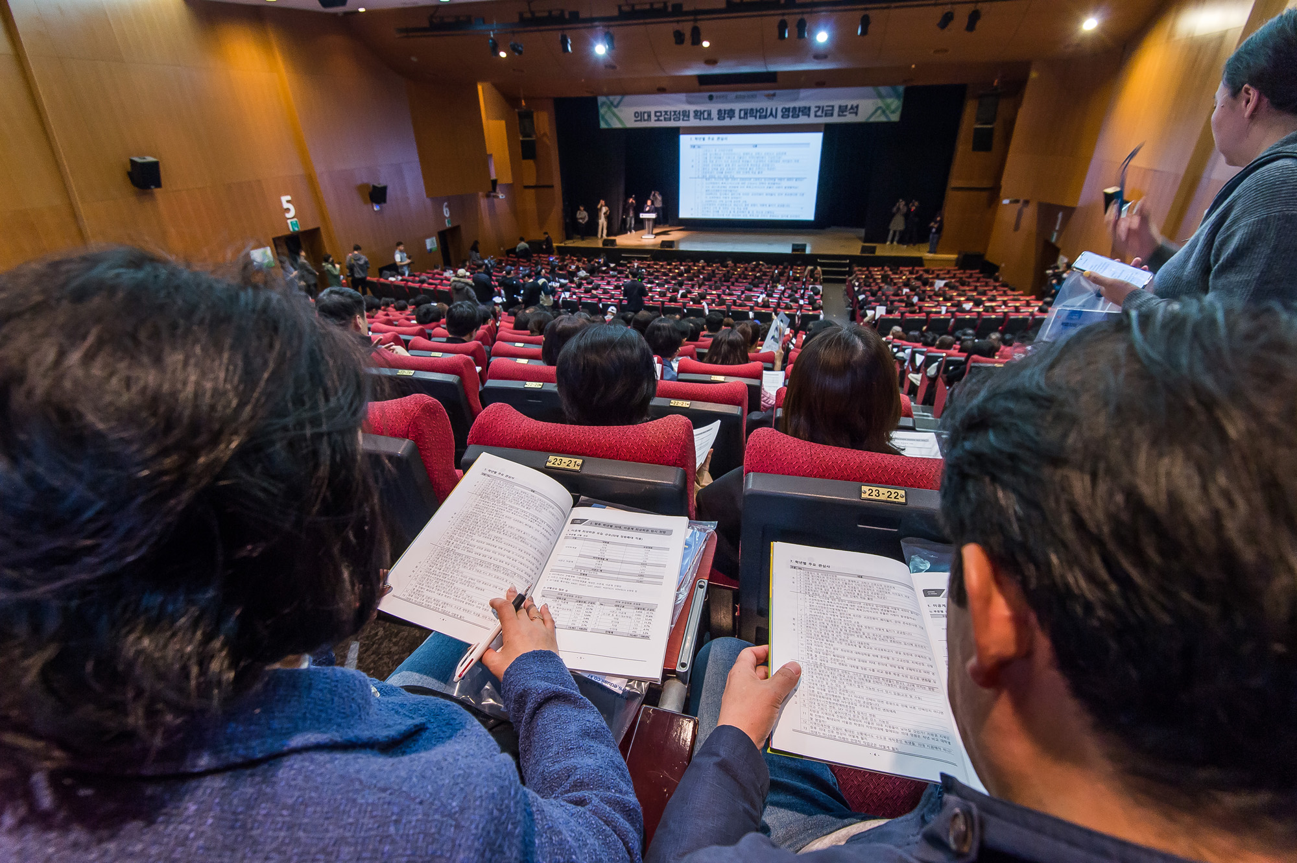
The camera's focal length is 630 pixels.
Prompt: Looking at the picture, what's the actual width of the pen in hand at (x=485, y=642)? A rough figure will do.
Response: around 0.01 metres

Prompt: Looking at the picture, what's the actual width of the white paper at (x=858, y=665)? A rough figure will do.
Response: around 0.20 metres

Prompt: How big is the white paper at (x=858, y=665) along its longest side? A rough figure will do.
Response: around 0.30 metres

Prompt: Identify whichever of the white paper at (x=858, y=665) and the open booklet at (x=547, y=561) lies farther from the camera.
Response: the open booklet

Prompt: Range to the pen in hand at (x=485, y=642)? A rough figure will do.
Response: around 0.73 metres

